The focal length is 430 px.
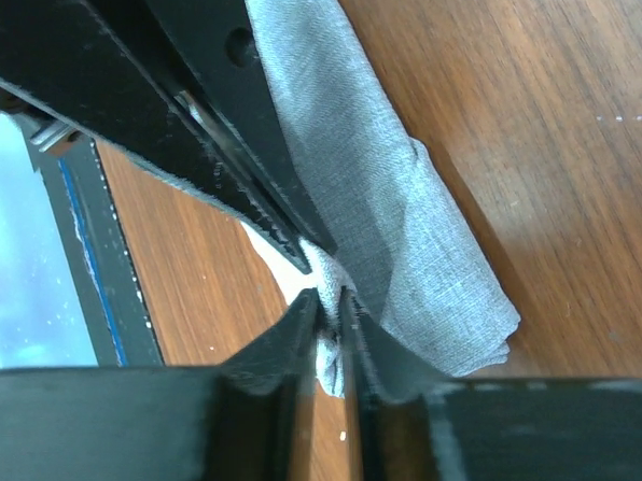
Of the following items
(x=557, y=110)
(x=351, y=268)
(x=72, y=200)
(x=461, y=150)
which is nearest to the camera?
(x=557, y=110)

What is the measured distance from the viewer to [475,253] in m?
0.152

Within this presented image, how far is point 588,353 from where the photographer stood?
14.0 centimetres

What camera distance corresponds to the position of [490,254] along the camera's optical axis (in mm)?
157

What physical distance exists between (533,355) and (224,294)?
0.181m

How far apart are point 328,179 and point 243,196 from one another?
0.228ft

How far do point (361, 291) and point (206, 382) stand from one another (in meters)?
0.143

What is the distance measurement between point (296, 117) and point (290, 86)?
14 millimetres

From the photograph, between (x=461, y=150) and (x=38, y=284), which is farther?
(x=38, y=284)

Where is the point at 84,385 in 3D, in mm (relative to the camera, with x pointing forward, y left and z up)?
(34, 19, -12)

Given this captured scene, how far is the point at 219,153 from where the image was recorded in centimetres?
11.0

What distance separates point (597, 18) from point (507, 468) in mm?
147

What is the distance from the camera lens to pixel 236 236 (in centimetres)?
25.3

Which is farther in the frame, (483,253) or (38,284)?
(38,284)

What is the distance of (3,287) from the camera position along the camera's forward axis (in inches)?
22.44

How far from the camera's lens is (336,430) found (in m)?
0.222

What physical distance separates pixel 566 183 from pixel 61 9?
0.142m

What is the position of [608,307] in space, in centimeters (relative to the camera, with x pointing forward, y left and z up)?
(13.4, -9.4, -2.2)

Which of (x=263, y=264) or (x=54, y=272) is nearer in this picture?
(x=263, y=264)

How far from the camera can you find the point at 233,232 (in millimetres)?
255

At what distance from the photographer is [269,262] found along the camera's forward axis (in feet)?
0.695

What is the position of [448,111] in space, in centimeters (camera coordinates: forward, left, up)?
(16.0, -4.8, 4.9)

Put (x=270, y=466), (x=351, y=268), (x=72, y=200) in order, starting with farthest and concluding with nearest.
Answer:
(x=72, y=200), (x=351, y=268), (x=270, y=466)
